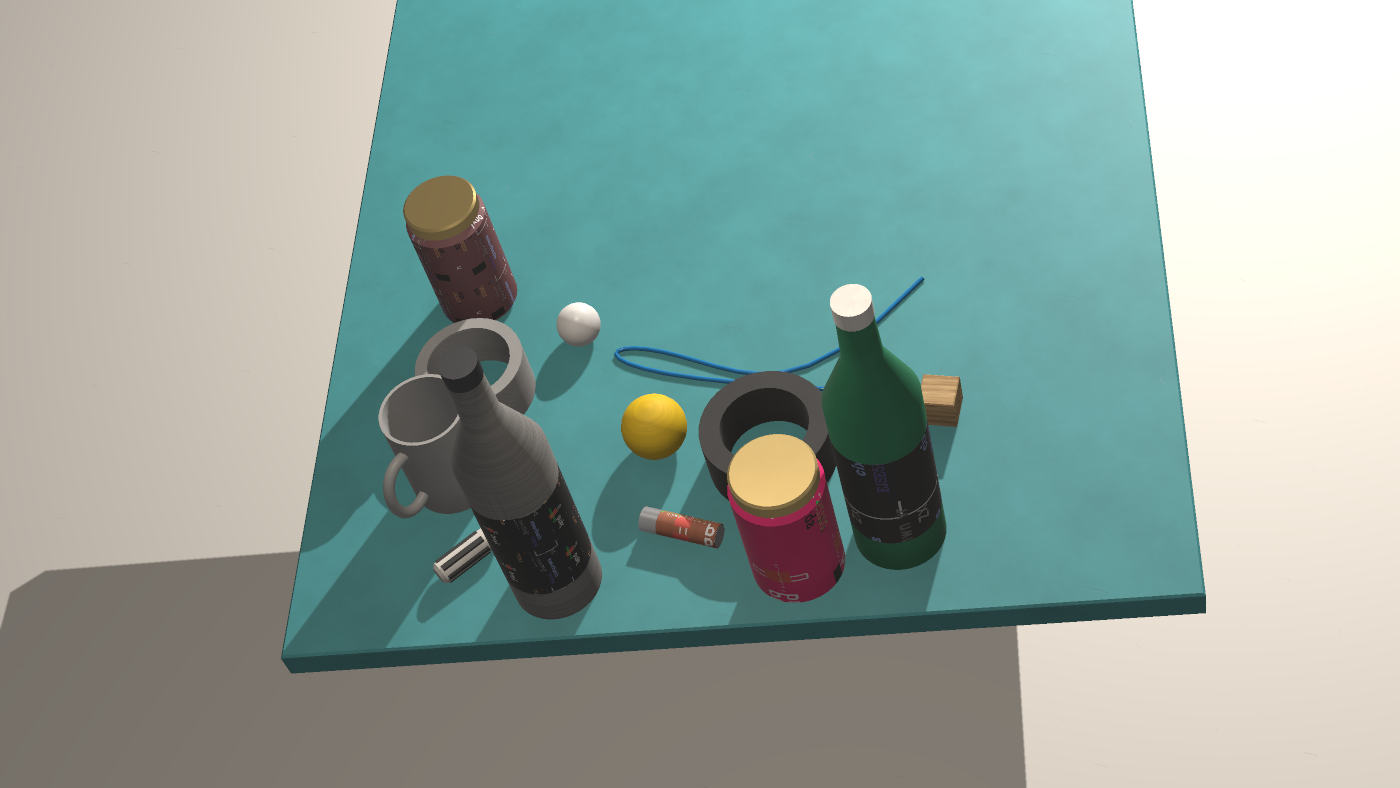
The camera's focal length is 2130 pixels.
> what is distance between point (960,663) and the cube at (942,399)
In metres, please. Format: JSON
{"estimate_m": 0.82}
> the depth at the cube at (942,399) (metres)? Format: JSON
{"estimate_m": 1.78}
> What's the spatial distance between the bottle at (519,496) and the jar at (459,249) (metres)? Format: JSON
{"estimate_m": 0.34}
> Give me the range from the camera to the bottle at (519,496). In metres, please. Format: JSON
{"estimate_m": 1.63}
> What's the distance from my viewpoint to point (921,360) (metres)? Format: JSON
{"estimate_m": 1.85}
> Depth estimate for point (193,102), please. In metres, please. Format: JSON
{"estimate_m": 3.40}
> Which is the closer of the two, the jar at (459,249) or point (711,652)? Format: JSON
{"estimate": "jar at (459,249)"}
